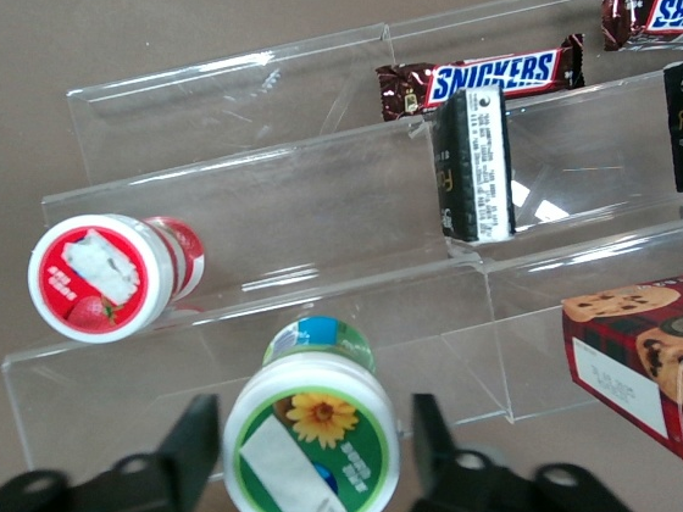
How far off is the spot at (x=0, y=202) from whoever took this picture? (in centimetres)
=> 36.1 centimetres
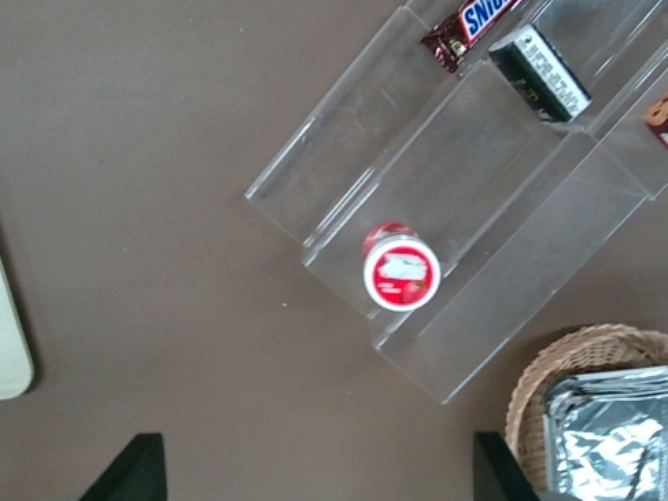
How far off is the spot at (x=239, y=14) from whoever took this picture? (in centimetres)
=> 50.7 centimetres
